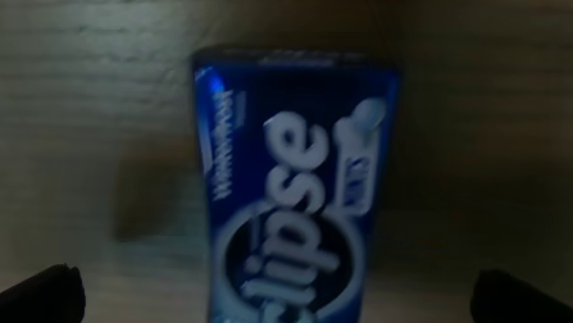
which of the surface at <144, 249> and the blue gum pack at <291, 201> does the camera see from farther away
surface at <144, 249>

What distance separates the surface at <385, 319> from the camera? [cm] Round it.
12

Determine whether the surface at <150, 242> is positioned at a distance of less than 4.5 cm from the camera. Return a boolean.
False

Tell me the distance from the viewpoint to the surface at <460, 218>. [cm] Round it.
11

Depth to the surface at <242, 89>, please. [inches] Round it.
3

